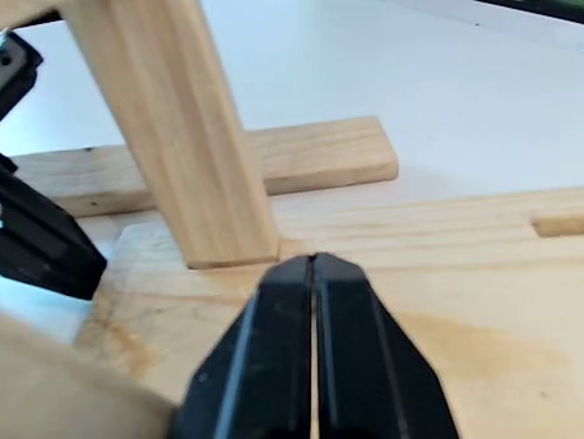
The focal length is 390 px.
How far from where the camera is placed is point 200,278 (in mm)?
144

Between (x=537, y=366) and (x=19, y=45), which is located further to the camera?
(x=19, y=45)

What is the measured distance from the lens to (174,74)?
111 millimetres

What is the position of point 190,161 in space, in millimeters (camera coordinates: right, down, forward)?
(-32, -18, 127)

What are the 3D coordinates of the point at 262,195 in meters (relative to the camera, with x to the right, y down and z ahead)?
(-0.010, -0.008, 0.136)

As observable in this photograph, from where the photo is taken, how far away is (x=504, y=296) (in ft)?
0.40

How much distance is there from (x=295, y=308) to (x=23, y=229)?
0.424ft

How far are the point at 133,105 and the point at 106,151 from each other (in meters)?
0.13

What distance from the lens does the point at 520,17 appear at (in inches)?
19.49

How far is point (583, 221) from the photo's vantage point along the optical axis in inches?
5.79

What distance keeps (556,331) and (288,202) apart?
0.14 meters

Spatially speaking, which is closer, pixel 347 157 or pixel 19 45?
pixel 19 45

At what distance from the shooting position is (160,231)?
0.546 feet

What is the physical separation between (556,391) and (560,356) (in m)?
0.01

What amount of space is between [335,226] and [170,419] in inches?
4.24

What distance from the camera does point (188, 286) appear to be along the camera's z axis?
0.14 m

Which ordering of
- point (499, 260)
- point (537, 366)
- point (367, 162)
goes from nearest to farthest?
point (537, 366) → point (499, 260) → point (367, 162)

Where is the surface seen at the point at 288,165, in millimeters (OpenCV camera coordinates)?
(-2, -29, 215)

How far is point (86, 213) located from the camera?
0.22m

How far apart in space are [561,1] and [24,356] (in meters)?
0.70

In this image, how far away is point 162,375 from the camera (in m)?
0.12

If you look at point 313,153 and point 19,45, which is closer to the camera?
point 19,45

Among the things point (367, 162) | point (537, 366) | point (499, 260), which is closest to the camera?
point (537, 366)
